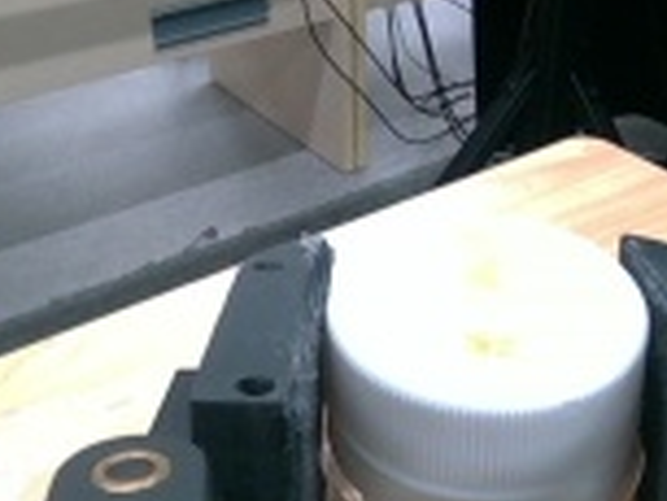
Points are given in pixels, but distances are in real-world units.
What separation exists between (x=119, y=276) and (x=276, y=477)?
1609mm

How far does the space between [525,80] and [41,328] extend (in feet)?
2.88

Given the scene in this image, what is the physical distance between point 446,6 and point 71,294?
989mm

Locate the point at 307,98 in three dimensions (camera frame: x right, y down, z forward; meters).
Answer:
(-0.050, -0.308, 1.927)

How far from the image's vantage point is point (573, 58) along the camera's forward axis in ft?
5.06

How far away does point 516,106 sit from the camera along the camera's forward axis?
1569mm

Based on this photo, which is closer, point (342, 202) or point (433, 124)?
point (342, 202)

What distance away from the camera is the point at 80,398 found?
0.38 meters

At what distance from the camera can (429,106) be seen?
201.6cm

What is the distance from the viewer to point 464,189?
0.66 meters

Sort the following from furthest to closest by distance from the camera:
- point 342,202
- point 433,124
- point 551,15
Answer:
point 433,124 > point 342,202 > point 551,15

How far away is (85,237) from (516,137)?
2.606 ft

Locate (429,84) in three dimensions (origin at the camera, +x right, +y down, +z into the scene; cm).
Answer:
(20.8, -35.4, 202.4)

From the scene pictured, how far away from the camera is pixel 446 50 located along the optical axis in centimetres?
202.9

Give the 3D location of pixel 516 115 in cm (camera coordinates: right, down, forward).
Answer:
(30.9, -22.6, 157.9)

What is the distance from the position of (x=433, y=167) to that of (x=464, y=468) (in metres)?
1.86

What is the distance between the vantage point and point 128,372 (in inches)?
20.17

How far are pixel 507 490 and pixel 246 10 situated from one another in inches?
63.24

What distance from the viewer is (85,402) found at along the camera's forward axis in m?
0.38

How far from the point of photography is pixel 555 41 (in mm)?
1507

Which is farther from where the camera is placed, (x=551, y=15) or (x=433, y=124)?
(x=433, y=124)

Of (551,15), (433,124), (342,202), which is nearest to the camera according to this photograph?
(551,15)
